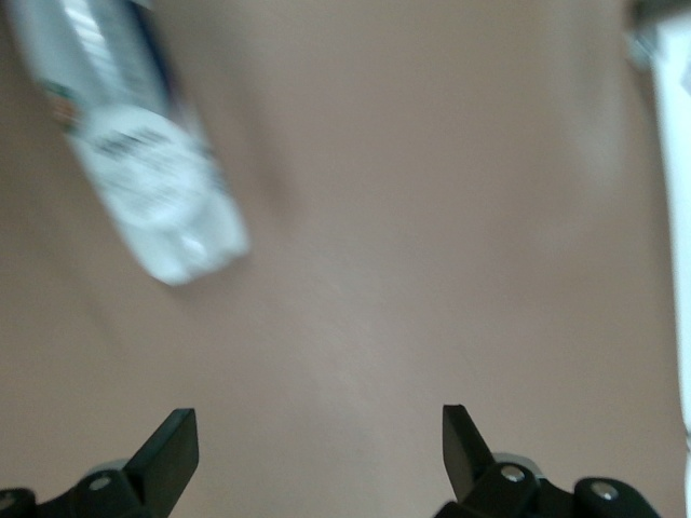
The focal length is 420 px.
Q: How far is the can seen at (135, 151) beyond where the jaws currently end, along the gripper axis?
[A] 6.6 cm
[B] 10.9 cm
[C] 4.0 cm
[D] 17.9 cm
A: [B]
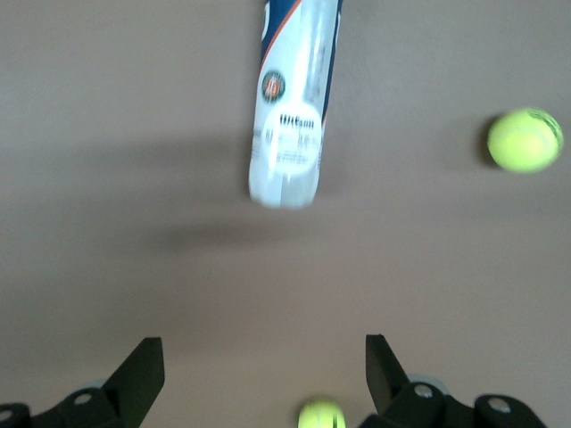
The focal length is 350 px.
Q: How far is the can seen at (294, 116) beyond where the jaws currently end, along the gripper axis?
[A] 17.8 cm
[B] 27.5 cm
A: [A]
